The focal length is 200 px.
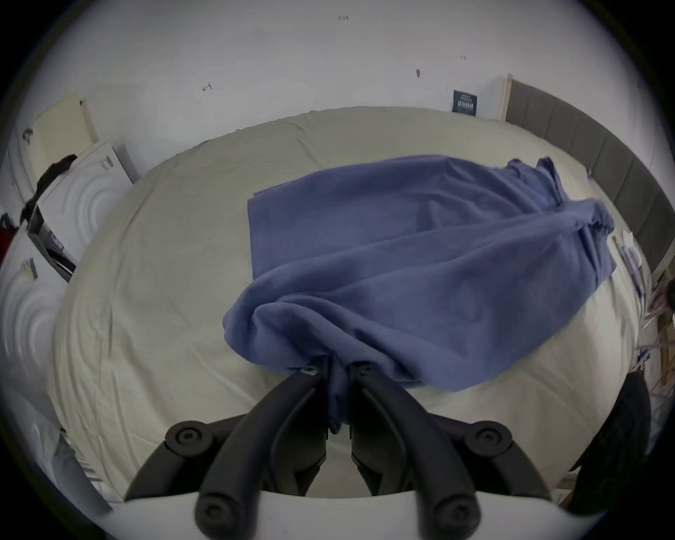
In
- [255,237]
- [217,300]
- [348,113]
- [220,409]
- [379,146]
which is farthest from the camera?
[348,113]

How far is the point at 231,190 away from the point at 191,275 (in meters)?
0.165

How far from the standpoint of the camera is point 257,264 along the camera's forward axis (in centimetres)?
17.5

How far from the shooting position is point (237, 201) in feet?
0.818

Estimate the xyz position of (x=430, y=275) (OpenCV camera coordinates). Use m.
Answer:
(0.073, 0.004, 0.147)

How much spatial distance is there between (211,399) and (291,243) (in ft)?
0.494

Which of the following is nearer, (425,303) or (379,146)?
(425,303)

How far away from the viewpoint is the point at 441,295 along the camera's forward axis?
14.2 centimetres

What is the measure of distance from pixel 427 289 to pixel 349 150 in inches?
11.40

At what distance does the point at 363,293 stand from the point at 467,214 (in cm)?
15.2

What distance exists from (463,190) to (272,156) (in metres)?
0.337

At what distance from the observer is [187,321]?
5.85 inches

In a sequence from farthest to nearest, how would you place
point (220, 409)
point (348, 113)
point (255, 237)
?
point (348, 113), point (255, 237), point (220, 409)

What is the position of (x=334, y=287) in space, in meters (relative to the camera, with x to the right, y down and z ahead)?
(-0.002, 0.012, 0.149)

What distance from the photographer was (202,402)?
4.25 inches

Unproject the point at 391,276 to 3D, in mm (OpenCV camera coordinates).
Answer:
(41, 4, 148)

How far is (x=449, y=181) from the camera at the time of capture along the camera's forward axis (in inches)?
8.48

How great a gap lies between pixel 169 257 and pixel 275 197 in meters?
0.163

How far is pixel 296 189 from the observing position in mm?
201

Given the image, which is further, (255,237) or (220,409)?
(255,237)

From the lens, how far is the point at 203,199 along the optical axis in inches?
10.83

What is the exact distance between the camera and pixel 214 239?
0.682ft

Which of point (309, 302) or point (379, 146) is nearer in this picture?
point (309, 302)
